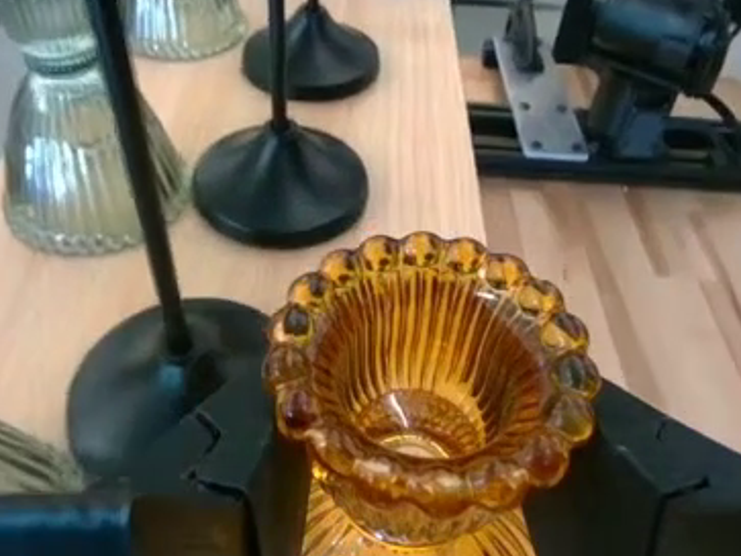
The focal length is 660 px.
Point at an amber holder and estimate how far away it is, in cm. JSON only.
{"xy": [429, 383], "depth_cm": 10.0}
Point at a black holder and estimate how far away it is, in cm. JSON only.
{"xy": [150, 373], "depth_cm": 17.5}
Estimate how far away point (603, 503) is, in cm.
7.0
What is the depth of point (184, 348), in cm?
17.3
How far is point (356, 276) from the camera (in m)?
0.093
